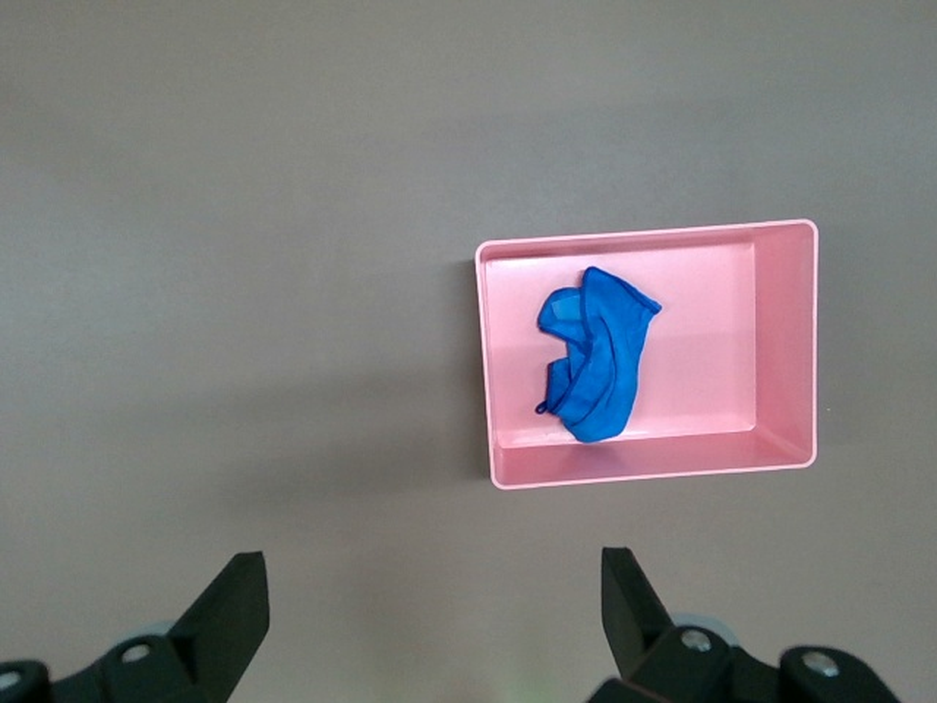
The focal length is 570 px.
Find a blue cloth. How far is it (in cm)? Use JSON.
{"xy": [595, 361], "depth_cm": 61.1}
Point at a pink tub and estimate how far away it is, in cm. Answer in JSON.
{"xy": [784, 344], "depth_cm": 58.6}
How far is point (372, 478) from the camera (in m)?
0.662
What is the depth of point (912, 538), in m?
0.668
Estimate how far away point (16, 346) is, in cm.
64.3
